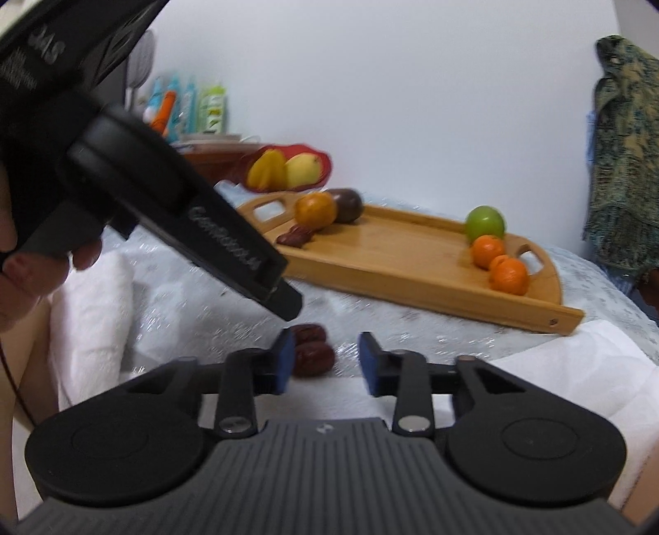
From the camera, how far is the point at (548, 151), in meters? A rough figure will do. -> 0.61 meters
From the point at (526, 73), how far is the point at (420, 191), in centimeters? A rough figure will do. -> 47 centimeters
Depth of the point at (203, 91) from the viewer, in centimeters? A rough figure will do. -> 76 centimeters
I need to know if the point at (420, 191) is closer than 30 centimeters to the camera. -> No
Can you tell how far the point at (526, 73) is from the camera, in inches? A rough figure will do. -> 22 inches
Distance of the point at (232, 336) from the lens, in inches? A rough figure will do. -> 8 inches
